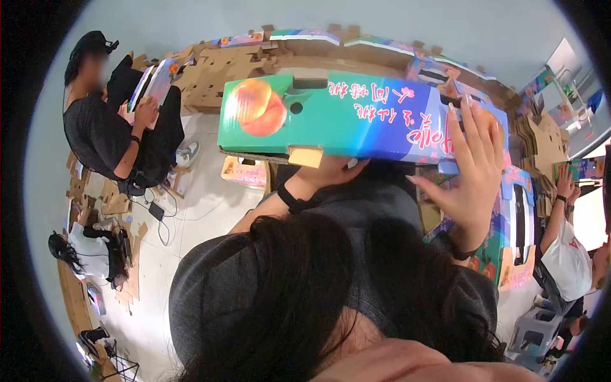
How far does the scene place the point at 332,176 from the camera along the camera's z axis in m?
0.367

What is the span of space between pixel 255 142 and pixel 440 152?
212 mm

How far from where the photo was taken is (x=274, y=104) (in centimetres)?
19.9

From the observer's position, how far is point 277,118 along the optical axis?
0.201 m

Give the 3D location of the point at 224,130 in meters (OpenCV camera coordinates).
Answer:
(-0.118, -0.071, 0.209)

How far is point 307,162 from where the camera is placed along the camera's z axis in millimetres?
211

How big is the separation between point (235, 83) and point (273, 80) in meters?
0.052

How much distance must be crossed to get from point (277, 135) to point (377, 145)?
0.108 m

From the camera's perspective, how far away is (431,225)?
1.559 ft

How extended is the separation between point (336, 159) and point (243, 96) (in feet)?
0.670

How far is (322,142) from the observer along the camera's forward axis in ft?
0.661

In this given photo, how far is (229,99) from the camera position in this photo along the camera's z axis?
20.3cm

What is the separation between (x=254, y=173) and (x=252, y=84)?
648mm

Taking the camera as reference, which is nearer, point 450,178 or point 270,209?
point 450,178

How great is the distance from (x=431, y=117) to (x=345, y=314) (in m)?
0.230

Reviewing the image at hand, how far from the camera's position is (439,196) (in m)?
0.222

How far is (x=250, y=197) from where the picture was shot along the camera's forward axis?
3.244 ft

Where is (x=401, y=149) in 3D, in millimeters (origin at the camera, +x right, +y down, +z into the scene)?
(88, -43, 197)

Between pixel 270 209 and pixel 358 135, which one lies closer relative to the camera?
pixel 358 135

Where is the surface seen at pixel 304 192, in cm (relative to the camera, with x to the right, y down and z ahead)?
(-3.2, 0.8, 38.0)
